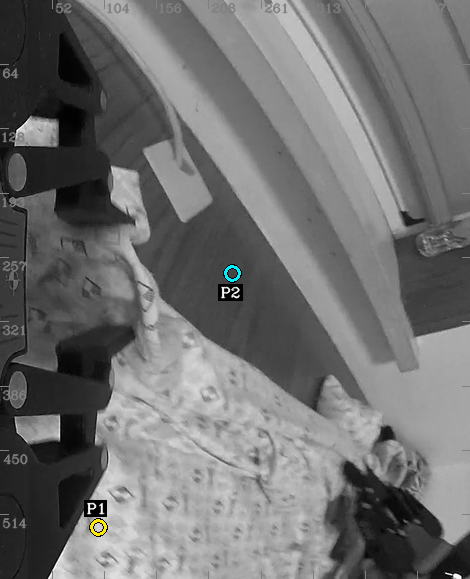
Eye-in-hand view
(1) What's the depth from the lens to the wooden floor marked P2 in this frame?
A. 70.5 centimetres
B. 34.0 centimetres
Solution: B
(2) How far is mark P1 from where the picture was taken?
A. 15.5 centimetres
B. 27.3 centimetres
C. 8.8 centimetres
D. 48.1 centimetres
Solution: A
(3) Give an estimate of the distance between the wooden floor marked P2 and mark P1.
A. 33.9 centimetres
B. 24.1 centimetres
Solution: B
